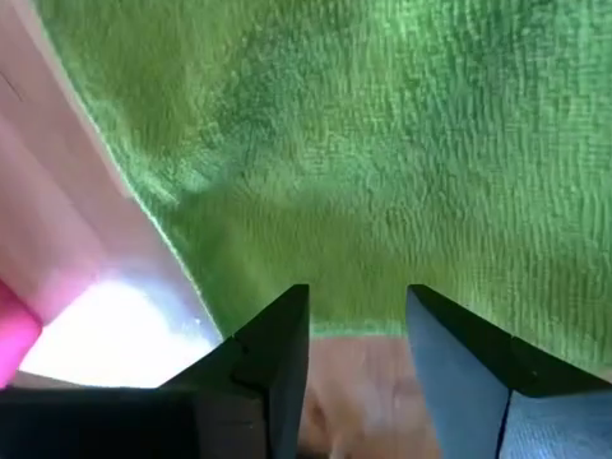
For pixel (x=599, y=230) versus pixel (x=332, y=381), the deeper object is pixel (x=332, y=381).
Checking pixel (x=390, y=52) against pixel (x=54, y=31), the one with less depth is pixel (x=390, y=52).
Looking through the camera, pixel (x=64, y=256) is about 0.214 m away.
The segment joining pixel (x=463, y=325) and pixel (x=390, y=52) has a length of 0.065 m.
Along the camera's viewing axis, pixel (x=463, y=325) is 0.078 m out.
Pixel (x=406, y=402) is at a depth of 0.194 m.
